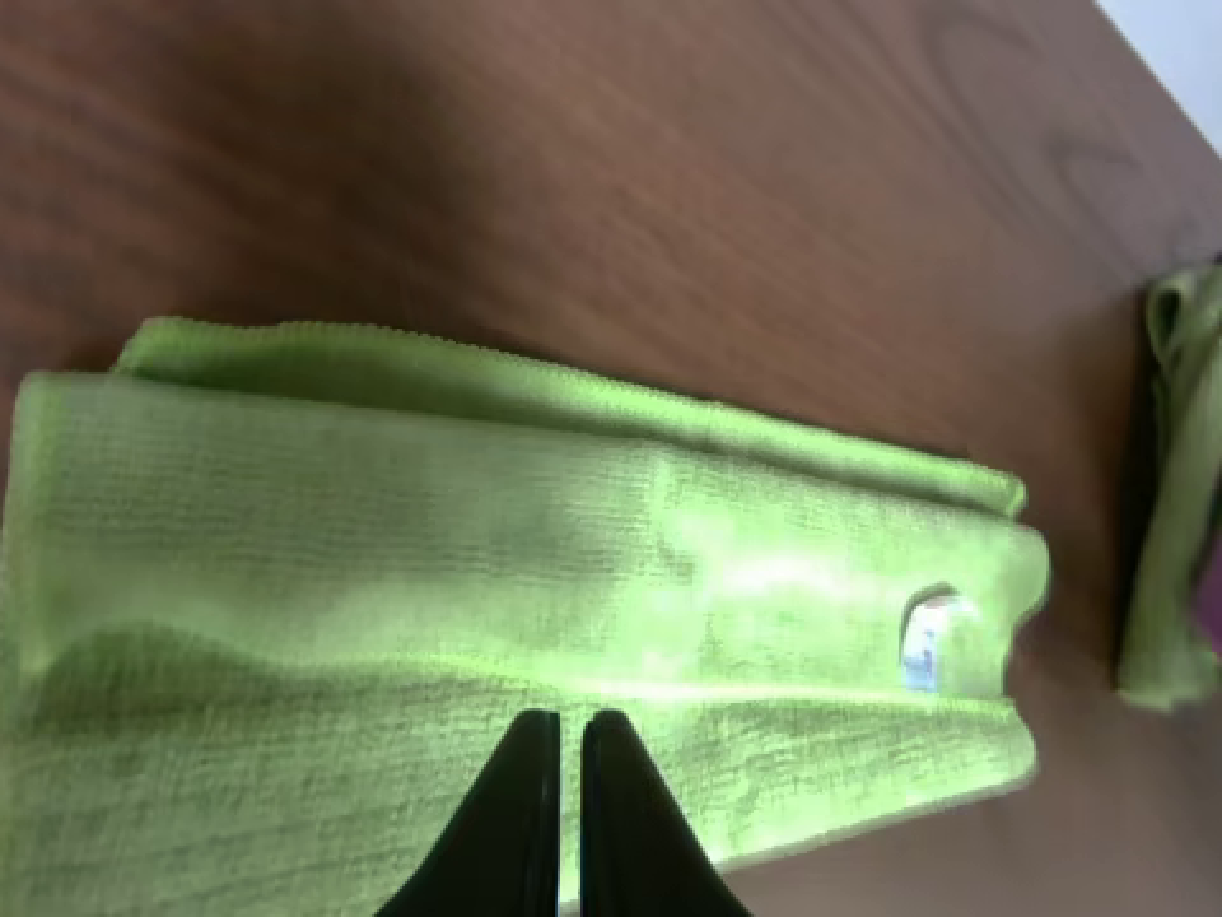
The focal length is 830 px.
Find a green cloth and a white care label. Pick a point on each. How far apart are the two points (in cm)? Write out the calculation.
Green cloth: pixel (375, 536), depth ≈ 15.8 cm
White care label: pixel (930, 620), depth ≈ 27.2 cm
Offset across the image ≈ 16.1 cm
Depth offset = 27.2 - 15.8 = 11.4 cm
Total distance = √(offset across the image² + depth offset²) = √(16.1² + 11.4²) = 19.7 cm
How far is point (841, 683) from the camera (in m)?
0.249
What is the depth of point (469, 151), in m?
0.201
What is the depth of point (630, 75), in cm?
23.3
